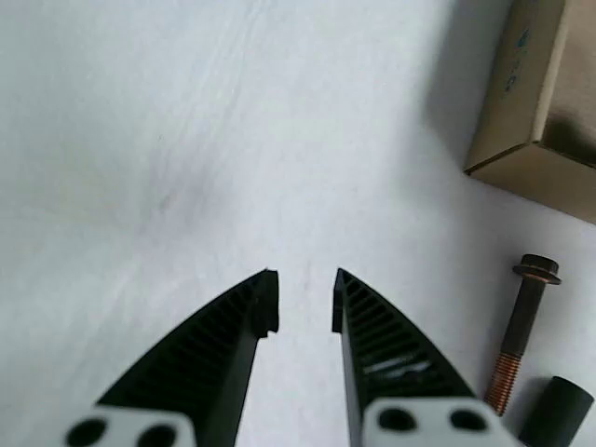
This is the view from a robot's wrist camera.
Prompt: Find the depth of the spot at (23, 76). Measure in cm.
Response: about 20.2cm

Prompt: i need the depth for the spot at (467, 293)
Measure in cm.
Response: about 20.7cm

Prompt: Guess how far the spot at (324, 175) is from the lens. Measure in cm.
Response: about 20.9cm

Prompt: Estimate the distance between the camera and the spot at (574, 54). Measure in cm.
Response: about 23.2cm

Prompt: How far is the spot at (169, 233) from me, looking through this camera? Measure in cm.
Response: about 19.6cm

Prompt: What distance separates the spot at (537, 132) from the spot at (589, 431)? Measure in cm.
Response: about 14.9cm

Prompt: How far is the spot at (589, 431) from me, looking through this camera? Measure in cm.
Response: about 20.2cm

